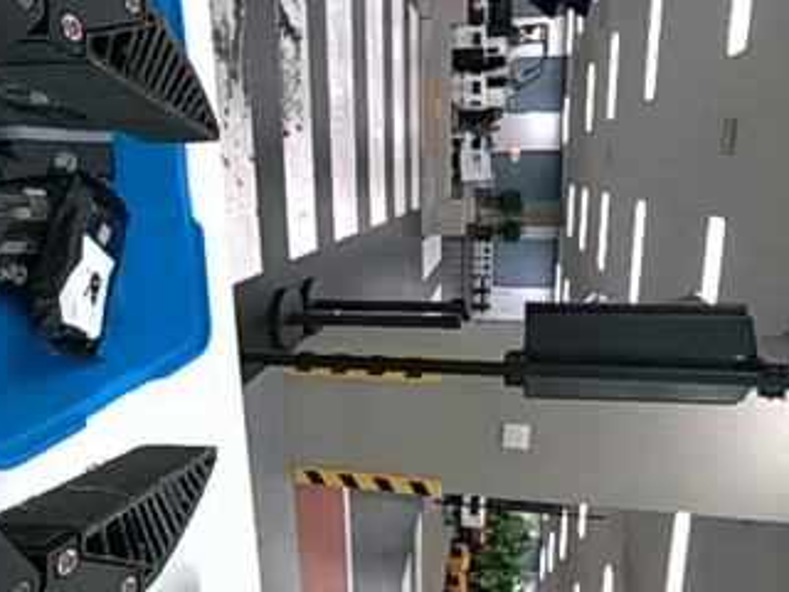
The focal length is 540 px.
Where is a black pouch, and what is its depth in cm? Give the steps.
Location: (82, 250)
Edge pixels: (59, 351), (94, 179)
Size in pixels = sqrt((94 - 59)^2 + (351 - 179)^2) = 176 px
Physical size ≈ 13.2 cm
Depth = focal length * physical size / size in pixels = 540 * 13.2 / 176 = 40.5 cm
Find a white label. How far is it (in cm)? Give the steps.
Location: (82, 299)
Edge pixels: (79, 326), (94, 241)
Size in pixels = sqrt((94 - 79)^2 + (326 - 241)^2) = 86 px
Physical size ≈ 6.5 cm
Depth = focal length * physical size / size in pixels = 540 * 6.5 / 86 = 40.8 cm
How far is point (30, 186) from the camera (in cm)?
36.1
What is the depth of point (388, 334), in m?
2.996
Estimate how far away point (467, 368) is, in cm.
176.4
